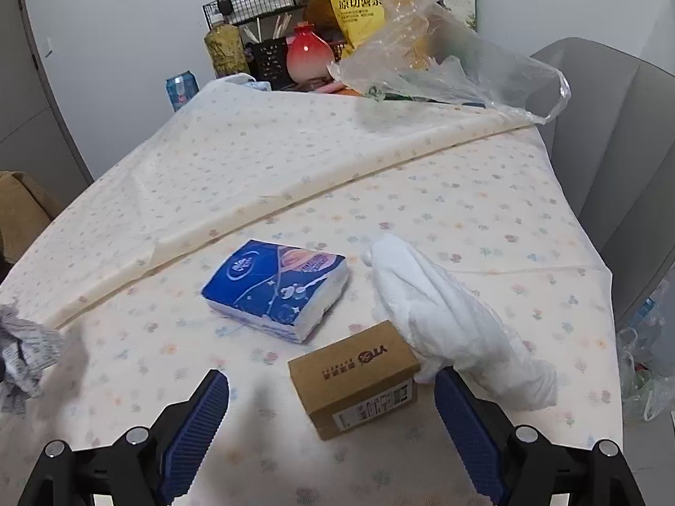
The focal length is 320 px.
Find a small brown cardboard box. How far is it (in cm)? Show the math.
Location: (354, 380)
Edges: (302, 403), (413, 354)
Size in the image = sqrt((413 - 302)^2 + (403 - 354)^2) = 121 px
True size ≈ 4.4 cm
Distance from the camera = focal length * true size / size in the image = 320 * 4.4 / 121 = 11.6 cm
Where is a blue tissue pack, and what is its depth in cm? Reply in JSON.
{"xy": [277, 288], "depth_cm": 15.9}
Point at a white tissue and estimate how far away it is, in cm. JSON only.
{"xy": [447, 326], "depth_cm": 11.1}
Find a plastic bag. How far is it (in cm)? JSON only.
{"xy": [392, 64], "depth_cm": 24.4}
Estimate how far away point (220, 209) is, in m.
0.228
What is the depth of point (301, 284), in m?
0.158
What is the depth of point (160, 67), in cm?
83.5
